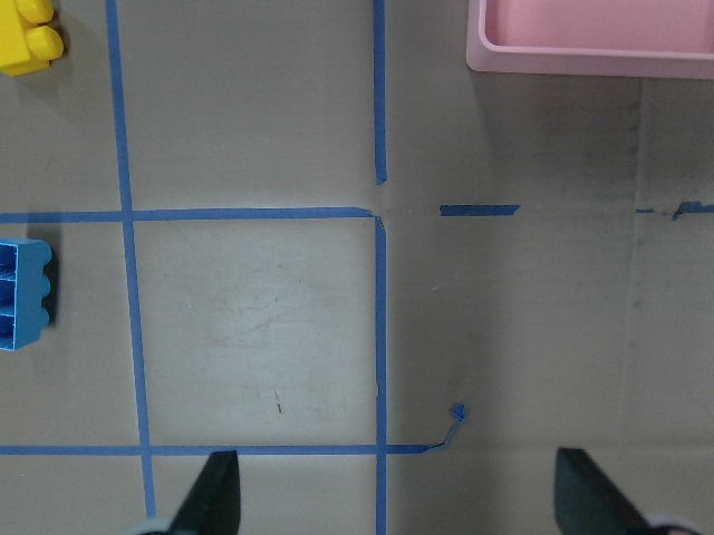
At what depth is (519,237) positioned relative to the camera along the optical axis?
1.598 ft

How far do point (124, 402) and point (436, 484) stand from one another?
0.328 metres

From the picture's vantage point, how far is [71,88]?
47.3 cm

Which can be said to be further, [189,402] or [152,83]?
[189,402]

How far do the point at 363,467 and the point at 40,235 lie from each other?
1.283ft

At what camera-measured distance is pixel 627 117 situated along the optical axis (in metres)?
0.468

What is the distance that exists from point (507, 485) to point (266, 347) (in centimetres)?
28.3

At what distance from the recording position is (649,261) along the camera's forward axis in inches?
19.24

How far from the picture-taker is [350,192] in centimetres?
48.3

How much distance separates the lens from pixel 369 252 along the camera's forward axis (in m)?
0.492

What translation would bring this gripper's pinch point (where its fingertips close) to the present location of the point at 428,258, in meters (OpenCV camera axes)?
(0.052, -0.067, 0.331)

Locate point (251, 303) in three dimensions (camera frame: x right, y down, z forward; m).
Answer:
(-0.107, 0.036, 0.502)

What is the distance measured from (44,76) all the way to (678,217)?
0.603 m

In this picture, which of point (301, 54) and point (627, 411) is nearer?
point (301, 54)

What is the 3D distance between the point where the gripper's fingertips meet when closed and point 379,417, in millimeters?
370

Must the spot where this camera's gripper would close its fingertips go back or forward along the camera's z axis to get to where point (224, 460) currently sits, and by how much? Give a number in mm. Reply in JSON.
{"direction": "back", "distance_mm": 25}

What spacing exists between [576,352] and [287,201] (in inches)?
12.44

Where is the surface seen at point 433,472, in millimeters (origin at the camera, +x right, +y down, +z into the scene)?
(73, 210, 526)

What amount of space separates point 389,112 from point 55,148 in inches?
12.38

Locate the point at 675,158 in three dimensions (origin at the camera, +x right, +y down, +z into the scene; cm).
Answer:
(28.8, -9.9, 47.3)

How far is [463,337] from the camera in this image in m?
0.504

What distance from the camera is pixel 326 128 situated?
0.474 m

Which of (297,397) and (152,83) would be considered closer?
(152,83)

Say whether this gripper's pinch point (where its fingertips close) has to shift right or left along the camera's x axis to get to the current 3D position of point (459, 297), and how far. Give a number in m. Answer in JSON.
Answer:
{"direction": "right", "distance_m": 0.082}

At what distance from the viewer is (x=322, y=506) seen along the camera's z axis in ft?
1.755
